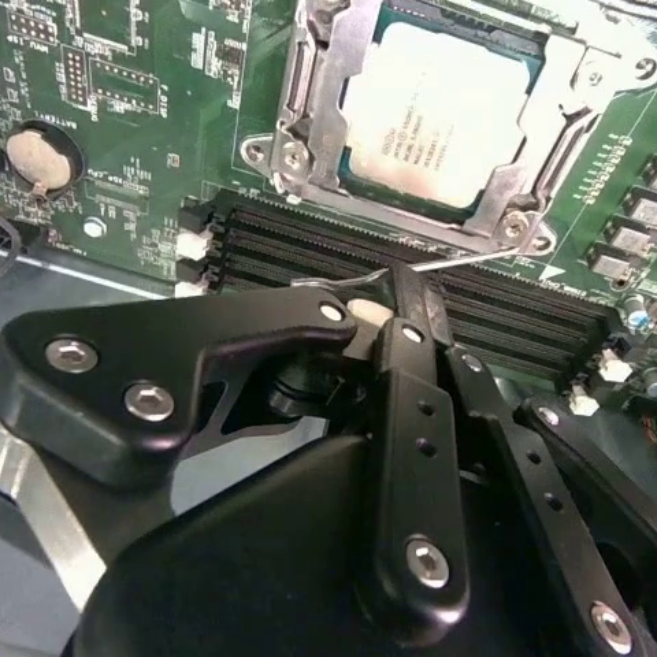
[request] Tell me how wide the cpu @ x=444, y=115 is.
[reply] It's about 0.045 m across.
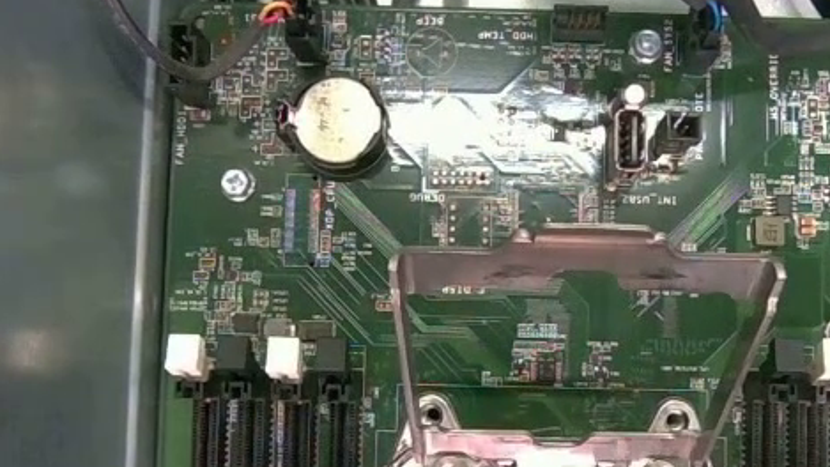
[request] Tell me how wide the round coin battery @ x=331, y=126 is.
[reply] It's about 0.024 m across.
